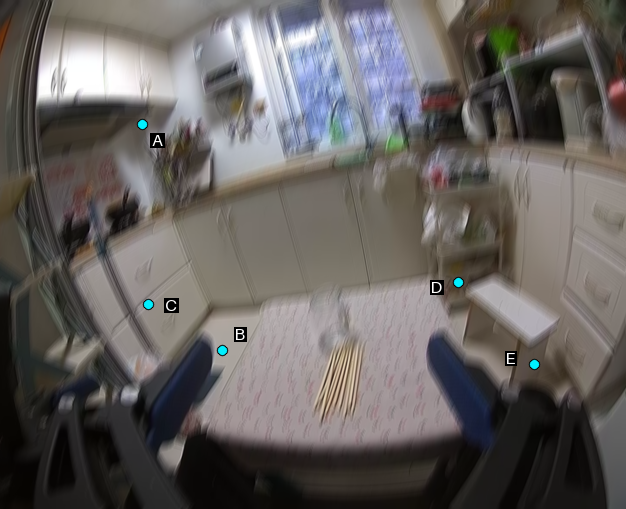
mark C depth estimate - 1.21m
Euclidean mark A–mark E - 2.86m
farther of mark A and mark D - mark A
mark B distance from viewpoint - 1.36m
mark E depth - 0.60m
